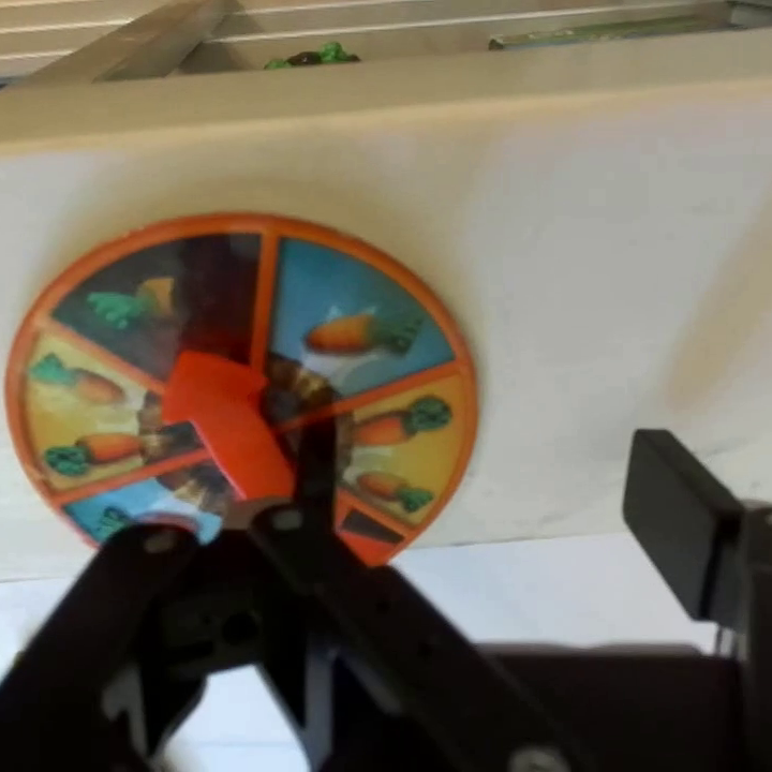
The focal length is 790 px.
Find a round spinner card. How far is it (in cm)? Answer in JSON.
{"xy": [228, 301], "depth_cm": 15.0}
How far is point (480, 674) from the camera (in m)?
0.081
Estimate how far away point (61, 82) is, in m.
0.381
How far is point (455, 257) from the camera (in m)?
0.149
